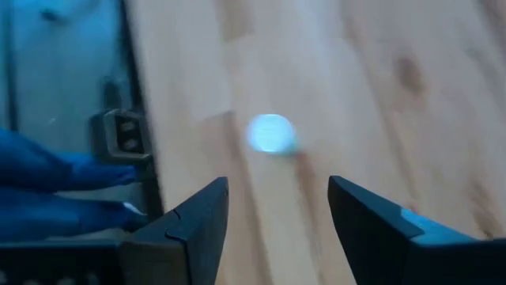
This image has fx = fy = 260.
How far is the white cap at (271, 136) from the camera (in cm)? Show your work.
Actual size ≈ 2.7 cm
Edges: (271, 114), (271, 153)
Apparent size = 153 − 114 = 39 px
Distance from the camera = focal length × actual size / apparent size = 260 × 2.7 / 39 = 18.0 cm
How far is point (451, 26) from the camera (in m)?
0.21
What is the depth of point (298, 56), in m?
0.24
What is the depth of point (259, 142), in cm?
18.0
